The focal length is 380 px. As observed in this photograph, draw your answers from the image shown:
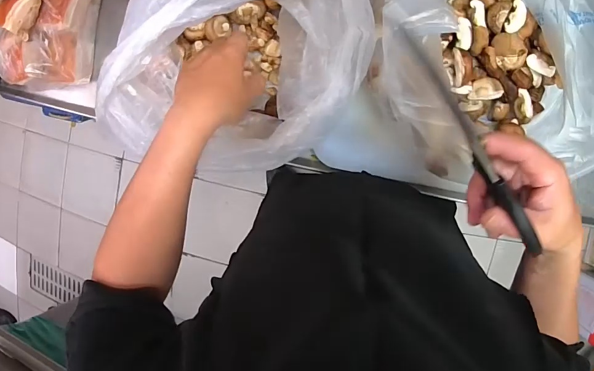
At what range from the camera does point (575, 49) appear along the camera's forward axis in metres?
0.31

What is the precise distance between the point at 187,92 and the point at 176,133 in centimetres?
4.7

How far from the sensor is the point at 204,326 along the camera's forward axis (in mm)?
265

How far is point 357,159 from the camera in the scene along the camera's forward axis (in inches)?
18.41

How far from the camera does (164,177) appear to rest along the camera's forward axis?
0.36 metres

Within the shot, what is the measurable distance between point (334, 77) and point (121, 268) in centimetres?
29.6

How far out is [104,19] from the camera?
517 millimetres

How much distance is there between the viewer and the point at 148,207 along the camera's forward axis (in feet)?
1.15

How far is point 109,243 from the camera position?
347 millimetres

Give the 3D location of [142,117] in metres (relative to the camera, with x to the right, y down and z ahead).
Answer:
(-0.181, -0.076, 0.411)

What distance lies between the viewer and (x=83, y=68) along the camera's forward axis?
0.49 m

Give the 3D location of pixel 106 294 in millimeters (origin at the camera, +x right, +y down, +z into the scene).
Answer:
(-191, 117, 341)

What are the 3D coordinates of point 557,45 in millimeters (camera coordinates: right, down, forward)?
(301, -147, 334)

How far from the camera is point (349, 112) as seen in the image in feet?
1.51
